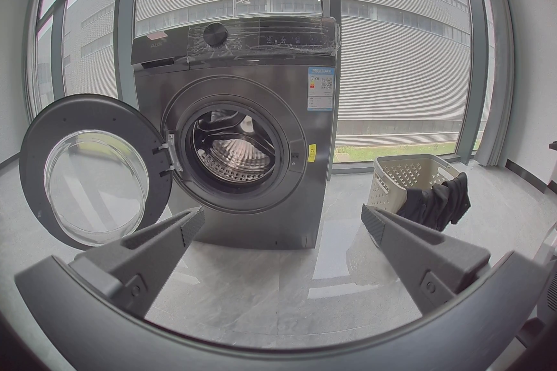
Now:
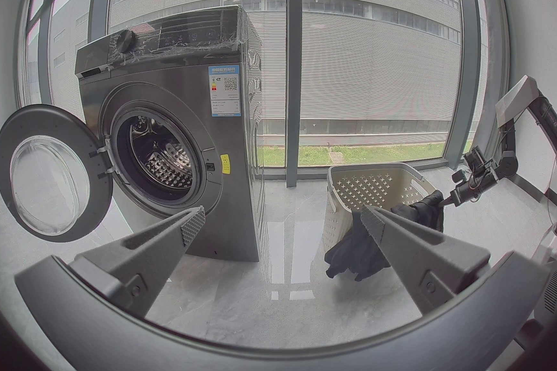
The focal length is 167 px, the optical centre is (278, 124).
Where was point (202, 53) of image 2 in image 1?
[304, 55]
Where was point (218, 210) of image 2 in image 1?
[292, 199]
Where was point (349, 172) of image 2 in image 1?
[391, 161]
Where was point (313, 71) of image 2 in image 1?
[346, 73]
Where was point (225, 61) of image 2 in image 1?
[322, 63]
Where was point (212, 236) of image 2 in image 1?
[278, 226]
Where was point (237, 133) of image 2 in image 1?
[326, 126]
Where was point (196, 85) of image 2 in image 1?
[295, 83]
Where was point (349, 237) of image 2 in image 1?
[402, 212]
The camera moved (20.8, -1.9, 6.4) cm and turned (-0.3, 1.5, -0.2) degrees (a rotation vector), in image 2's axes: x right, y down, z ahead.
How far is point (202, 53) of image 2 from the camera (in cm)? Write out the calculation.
Match in image 1: (304, 55)
Lens distortion: too large to triangulate
Depth ≈ 31.2 cm
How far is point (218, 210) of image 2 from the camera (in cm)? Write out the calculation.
Match in image 1: (292, 199)
Lens distortion: too large to triangulate
Depth ≈ 44.4 cm
